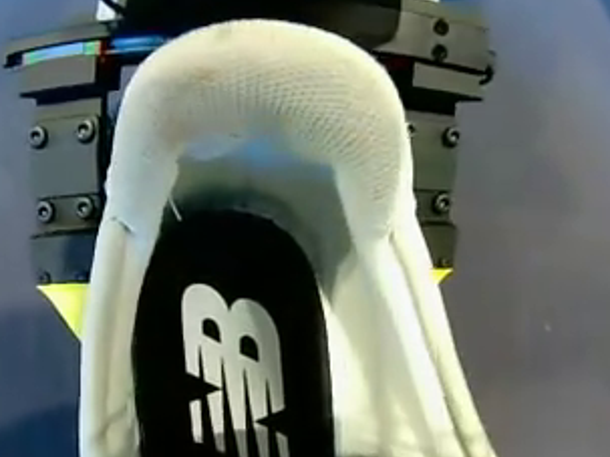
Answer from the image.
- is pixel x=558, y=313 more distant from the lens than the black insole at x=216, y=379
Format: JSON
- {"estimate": true}
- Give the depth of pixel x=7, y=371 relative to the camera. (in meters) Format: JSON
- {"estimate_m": 0.133}
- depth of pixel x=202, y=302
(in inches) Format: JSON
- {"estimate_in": 4.4}
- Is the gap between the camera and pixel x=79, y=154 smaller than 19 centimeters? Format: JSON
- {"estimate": true}
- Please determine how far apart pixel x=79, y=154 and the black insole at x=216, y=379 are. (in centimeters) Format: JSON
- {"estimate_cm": 7.2}
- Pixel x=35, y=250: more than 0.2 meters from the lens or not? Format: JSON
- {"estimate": false}
